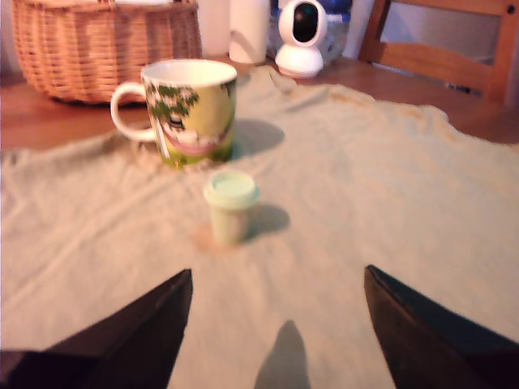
What distance is there between the small muted-green coffee capsule at x=231, y=207 and the printed coffee cup at x=188, y=110?
113 mm
Test: the printed coffee cup at x=188, y=110 width greater than 60 mm?
Yes
Between the printed coffee cup at x=188, y=110 and the small muted-green coffee capsule at x=231, y=207, which is further from where the shot was taken?
The printed coffee cup
